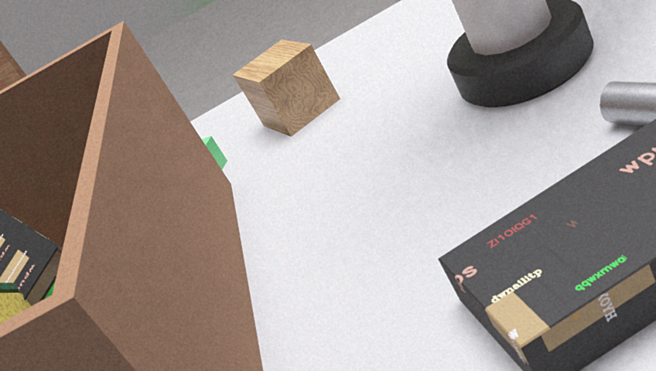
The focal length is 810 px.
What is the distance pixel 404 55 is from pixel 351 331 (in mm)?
366

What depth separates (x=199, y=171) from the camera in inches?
24.26

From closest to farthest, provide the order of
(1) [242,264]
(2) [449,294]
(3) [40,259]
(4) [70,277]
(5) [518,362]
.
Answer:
(4) [70,277] < (5) [518,362] < (3) [40,259] < (2) [449,294] < (1) [242,264]

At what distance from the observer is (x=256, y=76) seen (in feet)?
2.395

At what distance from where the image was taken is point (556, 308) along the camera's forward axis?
1.205 feet

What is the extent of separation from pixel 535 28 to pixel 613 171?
7.65 inches

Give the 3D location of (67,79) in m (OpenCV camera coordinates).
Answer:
(-0.208, -0.084, 0.644)

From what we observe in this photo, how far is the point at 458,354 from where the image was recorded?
1.382 ft

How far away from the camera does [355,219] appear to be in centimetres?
57.4

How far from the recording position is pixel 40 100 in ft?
2.123

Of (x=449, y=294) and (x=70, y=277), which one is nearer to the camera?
(x=70, y=277)

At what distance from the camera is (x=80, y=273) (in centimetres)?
30.4

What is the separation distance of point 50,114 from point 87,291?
38.9 cm

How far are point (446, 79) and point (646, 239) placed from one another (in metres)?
0.334

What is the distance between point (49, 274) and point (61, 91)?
0.262 metres

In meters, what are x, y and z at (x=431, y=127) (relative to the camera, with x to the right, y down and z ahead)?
(0.081, -0.046, 0.632)

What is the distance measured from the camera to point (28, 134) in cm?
65.7

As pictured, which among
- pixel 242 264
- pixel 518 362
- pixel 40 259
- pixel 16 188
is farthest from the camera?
pixel 16 188

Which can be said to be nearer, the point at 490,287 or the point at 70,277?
the point at 70,277

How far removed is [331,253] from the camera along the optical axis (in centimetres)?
55.5

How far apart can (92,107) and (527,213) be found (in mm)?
383

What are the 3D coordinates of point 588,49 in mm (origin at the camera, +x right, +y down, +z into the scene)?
(192, -101, 594)

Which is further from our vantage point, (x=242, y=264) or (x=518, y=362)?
(x=242, y=264)
